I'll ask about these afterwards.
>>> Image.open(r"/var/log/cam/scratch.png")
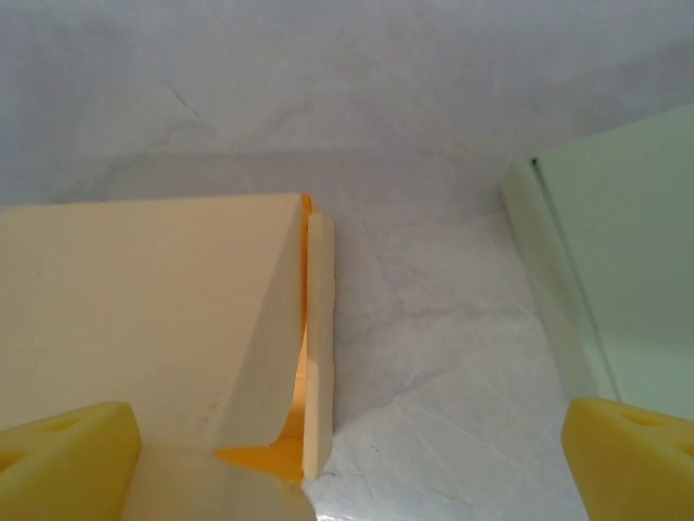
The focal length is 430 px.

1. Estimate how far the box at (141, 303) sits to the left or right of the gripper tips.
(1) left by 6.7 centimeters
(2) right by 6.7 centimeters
(1)
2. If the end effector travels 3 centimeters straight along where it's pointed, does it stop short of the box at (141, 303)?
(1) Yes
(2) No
(1)
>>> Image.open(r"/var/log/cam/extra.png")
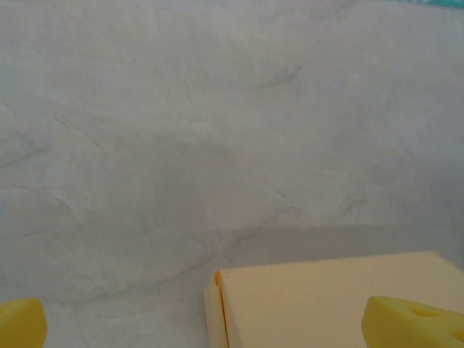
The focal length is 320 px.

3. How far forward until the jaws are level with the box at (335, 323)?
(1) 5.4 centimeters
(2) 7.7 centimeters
(1)
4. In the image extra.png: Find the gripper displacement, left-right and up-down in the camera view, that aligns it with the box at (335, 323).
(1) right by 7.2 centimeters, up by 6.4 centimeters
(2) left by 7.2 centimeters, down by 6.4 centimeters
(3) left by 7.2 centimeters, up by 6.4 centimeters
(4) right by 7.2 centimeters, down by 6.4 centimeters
(4)
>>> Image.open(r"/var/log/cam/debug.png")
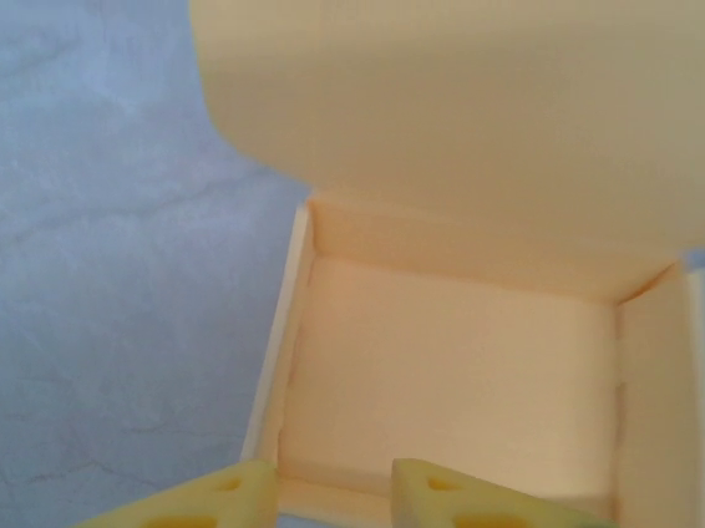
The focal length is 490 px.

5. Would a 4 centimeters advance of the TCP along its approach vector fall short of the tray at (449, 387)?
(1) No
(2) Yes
(2)
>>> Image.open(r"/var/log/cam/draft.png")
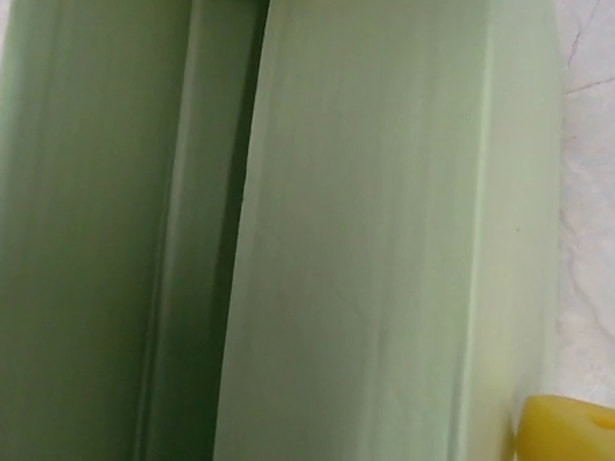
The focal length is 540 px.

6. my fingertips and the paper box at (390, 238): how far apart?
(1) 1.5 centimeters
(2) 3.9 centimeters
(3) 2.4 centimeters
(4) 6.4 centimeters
(2)
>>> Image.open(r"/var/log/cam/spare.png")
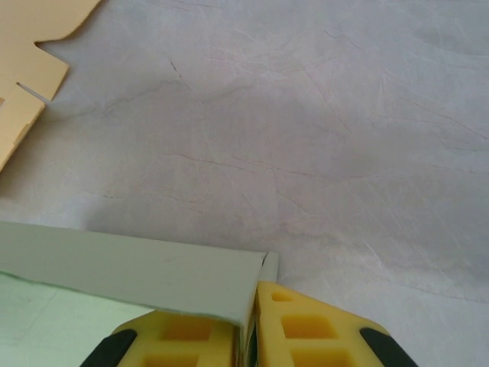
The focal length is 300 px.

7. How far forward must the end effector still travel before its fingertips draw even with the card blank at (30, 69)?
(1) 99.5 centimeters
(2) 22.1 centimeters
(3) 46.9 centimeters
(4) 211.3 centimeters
(2)
